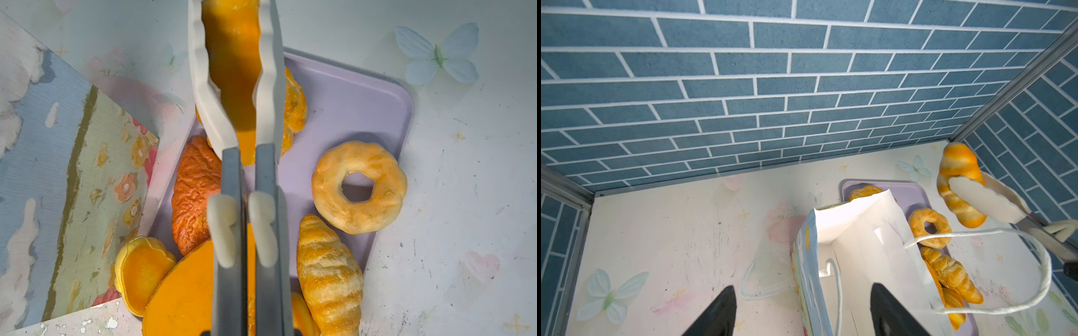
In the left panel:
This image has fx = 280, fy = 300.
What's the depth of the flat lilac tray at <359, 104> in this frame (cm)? 39.3 cm
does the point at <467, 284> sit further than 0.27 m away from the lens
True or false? true
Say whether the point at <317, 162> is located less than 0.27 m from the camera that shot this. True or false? false
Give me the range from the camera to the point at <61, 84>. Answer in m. 0.219 m
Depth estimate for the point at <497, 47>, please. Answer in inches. 15.9 in
